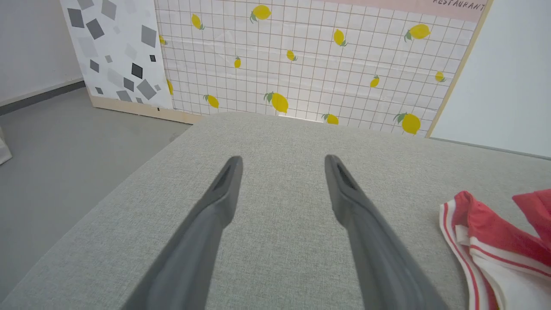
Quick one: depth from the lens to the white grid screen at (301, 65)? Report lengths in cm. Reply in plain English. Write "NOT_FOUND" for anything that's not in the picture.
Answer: Maybe 89.6 cm.
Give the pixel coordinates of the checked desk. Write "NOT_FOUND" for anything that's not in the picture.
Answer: NOT_FOUND
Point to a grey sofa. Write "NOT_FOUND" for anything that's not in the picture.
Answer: NOT_FOUND
